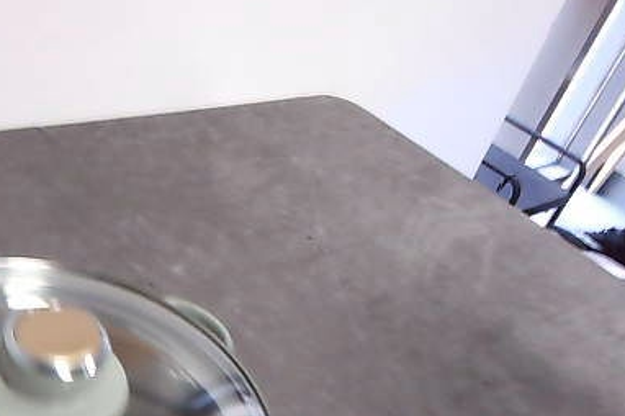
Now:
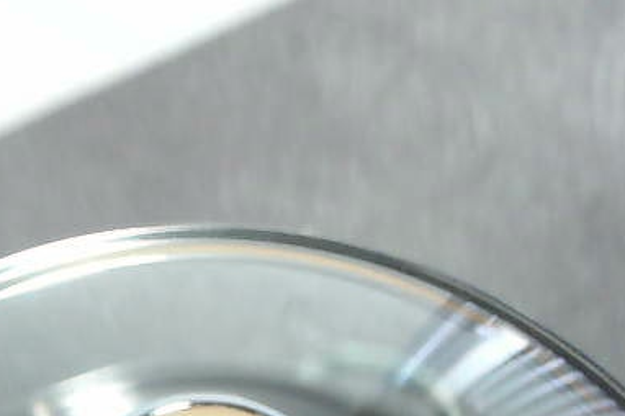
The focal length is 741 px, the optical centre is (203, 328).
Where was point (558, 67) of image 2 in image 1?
[383, 209]
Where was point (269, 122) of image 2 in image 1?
[168, 186]
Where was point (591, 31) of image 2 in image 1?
[413, 192]
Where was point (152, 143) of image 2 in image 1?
[77, 176]
